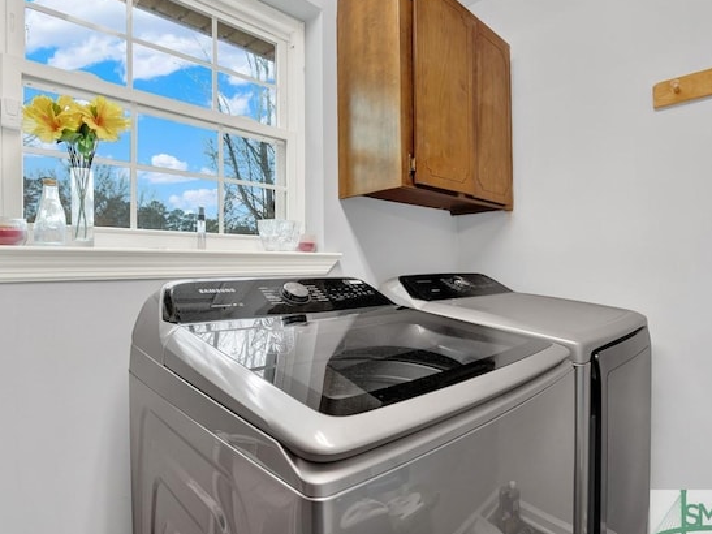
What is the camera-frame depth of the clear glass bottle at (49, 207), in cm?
106.7
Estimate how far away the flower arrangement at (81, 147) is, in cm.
108.9
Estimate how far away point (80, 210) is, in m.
1.116
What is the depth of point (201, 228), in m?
1.422
